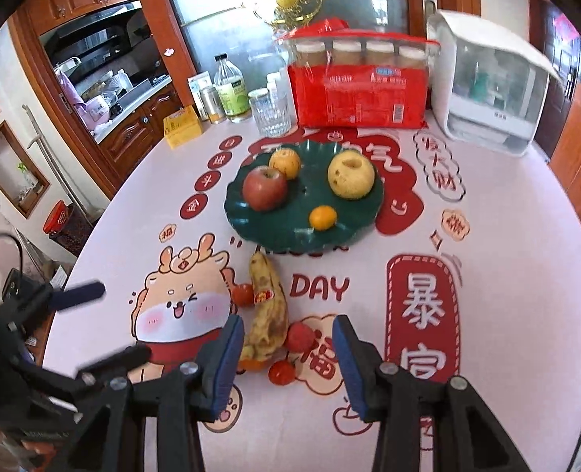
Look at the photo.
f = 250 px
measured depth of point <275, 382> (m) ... 0.216
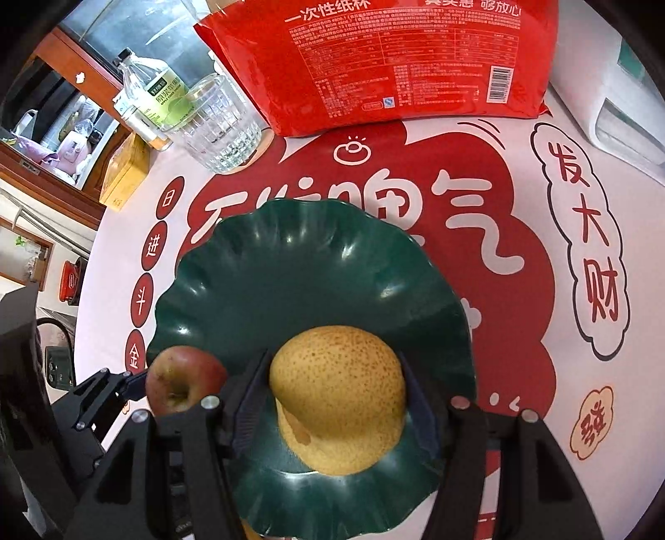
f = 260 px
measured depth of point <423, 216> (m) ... 0.163
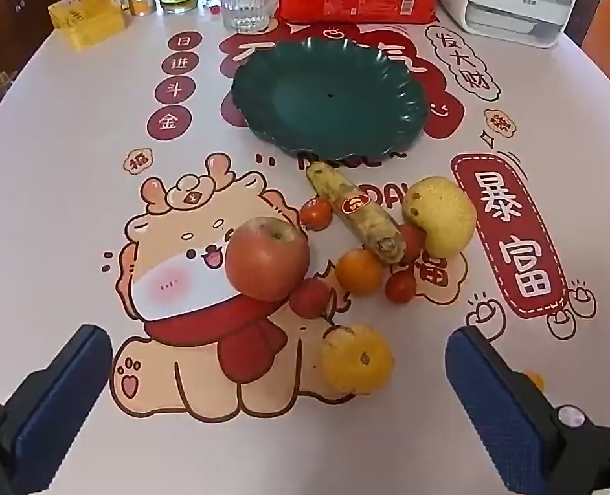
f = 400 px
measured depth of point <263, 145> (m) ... 0.428
